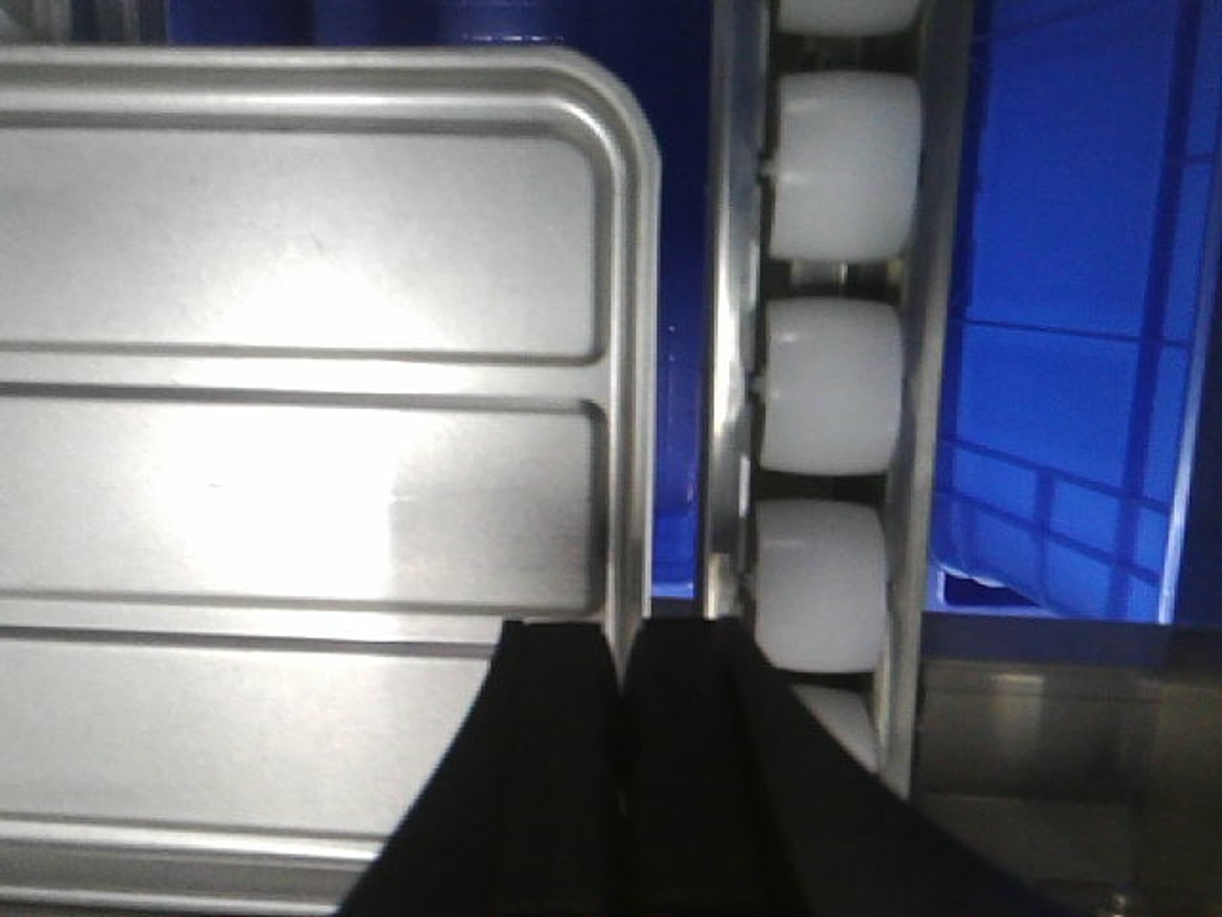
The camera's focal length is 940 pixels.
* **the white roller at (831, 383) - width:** 23 millimetres.
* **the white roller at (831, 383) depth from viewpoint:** 163 millimetres.
